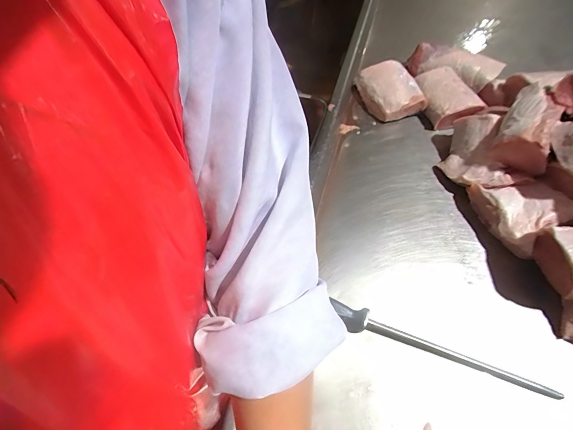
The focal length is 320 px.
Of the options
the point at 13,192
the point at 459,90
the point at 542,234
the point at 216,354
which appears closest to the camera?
the point at 13,192

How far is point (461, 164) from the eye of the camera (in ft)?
2.222

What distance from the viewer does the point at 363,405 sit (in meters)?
0.490

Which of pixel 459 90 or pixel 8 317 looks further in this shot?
pixel 459 90

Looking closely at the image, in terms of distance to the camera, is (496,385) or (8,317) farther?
(496,385)

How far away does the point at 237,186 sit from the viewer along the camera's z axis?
224mm

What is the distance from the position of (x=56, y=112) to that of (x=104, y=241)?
66 mm

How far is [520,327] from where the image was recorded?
1.787 ft

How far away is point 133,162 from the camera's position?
0.166 metres

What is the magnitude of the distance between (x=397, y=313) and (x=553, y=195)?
0.370 metres

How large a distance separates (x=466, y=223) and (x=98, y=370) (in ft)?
2.177

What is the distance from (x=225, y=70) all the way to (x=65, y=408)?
0.209 metres

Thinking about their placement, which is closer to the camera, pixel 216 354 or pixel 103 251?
pixel 103 251

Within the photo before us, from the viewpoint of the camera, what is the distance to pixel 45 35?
0.129 meters

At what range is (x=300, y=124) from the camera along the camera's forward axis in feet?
0.854

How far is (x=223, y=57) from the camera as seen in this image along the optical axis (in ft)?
0.628

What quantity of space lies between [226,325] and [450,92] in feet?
2.429

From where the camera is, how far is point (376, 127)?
77.4cm

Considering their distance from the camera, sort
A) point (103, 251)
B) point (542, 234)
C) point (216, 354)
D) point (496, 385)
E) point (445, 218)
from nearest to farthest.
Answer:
point (103, 251) < point (216, 354) < point (496, 385) < point (542, 234) < point (445, 218)

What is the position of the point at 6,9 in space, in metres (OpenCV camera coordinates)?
(-0.105, -0.077, 0.120)

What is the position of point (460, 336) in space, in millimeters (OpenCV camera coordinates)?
(283, 196, 521)

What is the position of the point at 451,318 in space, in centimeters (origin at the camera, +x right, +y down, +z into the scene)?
(27.6, 17.4, 53.7)

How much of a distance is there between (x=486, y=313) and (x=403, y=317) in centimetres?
15.2
